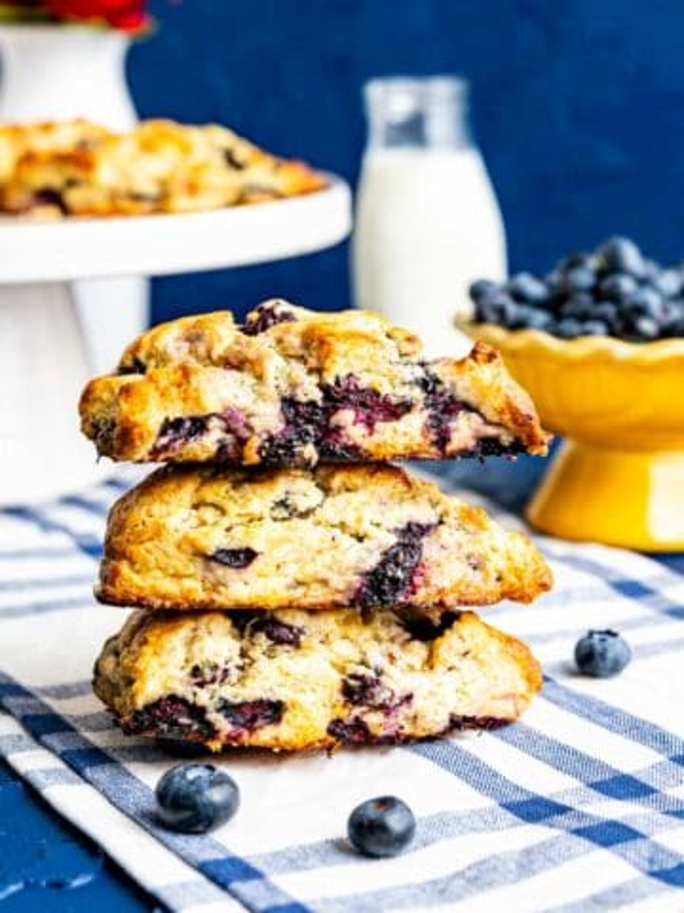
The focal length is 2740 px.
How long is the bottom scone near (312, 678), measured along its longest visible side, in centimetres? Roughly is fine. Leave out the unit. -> 9
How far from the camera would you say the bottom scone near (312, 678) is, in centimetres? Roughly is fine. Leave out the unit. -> 58
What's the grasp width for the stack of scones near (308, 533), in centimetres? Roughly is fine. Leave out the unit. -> 10
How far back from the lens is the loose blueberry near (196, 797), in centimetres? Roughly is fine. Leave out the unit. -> 55
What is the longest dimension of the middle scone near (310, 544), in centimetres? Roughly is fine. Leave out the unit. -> 9
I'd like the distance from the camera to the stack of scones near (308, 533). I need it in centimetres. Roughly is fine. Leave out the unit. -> 57
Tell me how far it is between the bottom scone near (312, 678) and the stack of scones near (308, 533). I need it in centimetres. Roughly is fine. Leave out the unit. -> 3
